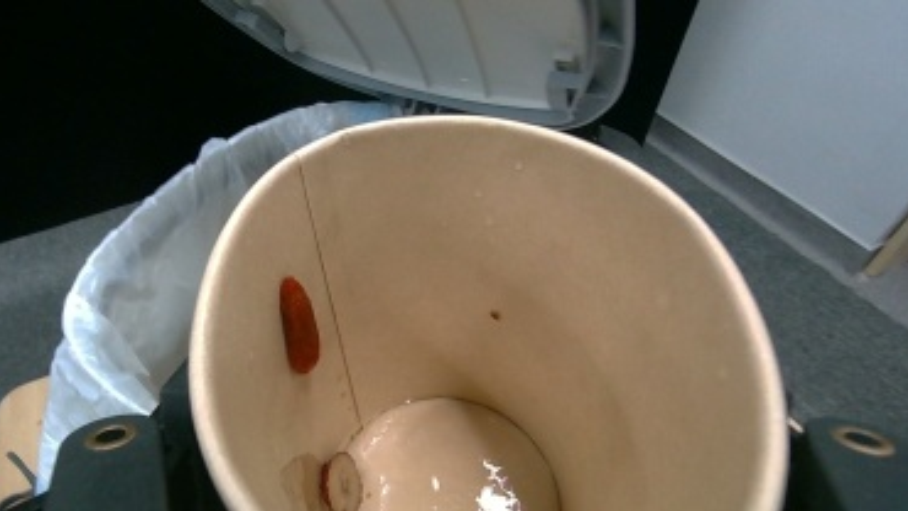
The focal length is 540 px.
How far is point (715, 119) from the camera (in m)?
1.515
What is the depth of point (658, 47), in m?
1.303
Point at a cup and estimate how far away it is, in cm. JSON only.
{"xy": [568, 305], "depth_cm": 11.6}
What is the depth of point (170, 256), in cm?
26.8
